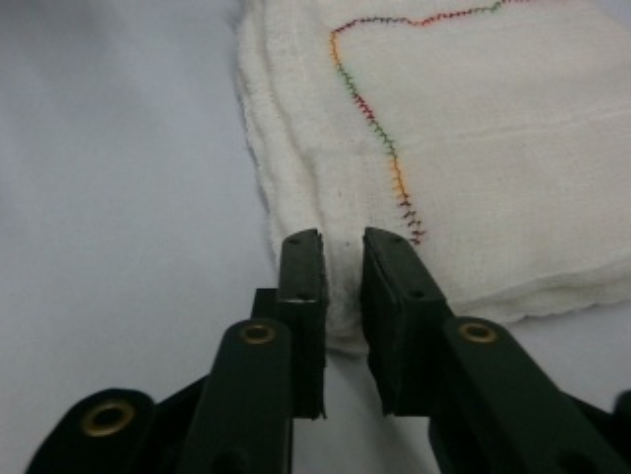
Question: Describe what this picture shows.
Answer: A dark gripper with two jaws is positioned at the corner of a folded off-white cloth with multicoloured zigzag stitching, lying on a plain pale surface.

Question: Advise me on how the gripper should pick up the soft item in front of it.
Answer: Pinch all the layers gently at the near corner and lift slowly so it doesn't unfold.

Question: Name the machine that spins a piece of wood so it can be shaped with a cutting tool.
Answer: A lathe

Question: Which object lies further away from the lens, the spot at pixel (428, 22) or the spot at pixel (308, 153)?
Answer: The spot at pixel (428, 22)

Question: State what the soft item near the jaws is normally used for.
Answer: Wiping and cleaning

